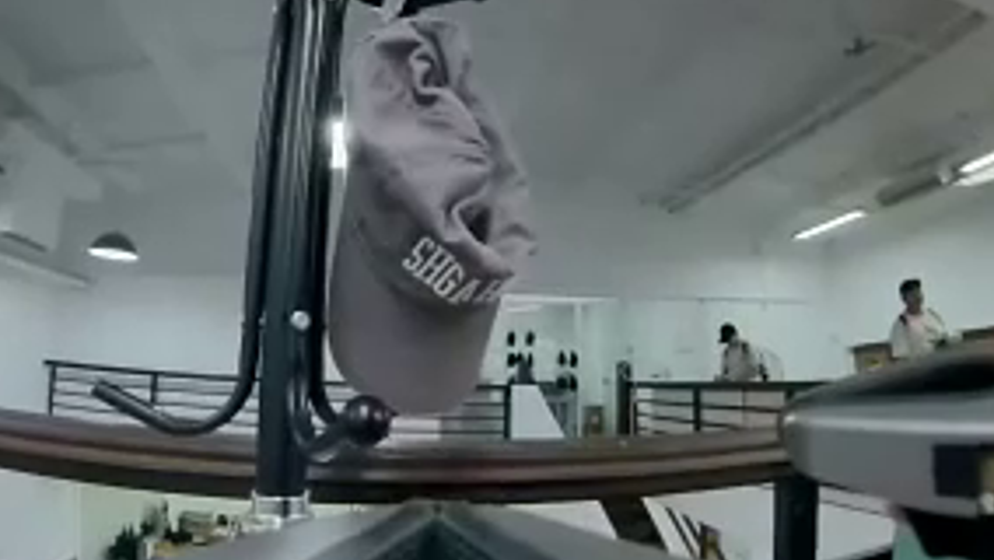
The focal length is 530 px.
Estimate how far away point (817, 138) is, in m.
4.276
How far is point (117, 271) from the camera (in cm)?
596.8
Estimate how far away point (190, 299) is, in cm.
597.9
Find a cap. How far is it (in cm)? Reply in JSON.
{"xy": [425, 218], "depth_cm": 28.1}
